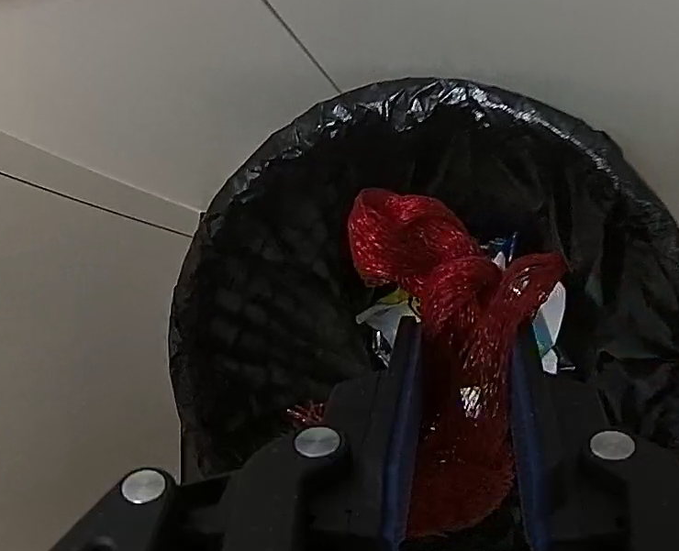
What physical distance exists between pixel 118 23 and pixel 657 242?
0.297 m

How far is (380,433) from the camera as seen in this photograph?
8.6 cm

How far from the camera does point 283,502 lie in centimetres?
7.0

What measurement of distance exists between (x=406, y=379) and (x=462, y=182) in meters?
0.267

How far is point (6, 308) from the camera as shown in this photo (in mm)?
585

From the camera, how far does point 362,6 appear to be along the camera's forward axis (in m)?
0.226

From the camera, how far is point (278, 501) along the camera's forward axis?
70 millimetres

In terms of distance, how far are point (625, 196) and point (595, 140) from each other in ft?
0.102

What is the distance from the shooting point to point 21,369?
23.99 inches

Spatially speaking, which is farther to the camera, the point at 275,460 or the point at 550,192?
the point at 550,192

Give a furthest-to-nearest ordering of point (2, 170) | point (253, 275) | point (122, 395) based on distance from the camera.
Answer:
point (122, 395) → point (2, 170) → point (253, 275)

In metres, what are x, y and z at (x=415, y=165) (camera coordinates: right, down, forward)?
(0.044, -0.064, 0.323)

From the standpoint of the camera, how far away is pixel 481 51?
0.247m

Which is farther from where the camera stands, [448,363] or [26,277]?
[26,277]

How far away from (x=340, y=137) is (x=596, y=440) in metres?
0.250

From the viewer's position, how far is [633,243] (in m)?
0.255

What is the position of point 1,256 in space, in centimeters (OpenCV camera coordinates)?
(-39.5, -0.7, 57.0)

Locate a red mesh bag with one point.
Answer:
[457, 316]

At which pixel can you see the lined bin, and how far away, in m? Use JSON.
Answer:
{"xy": [676, 333], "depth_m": 0.230}
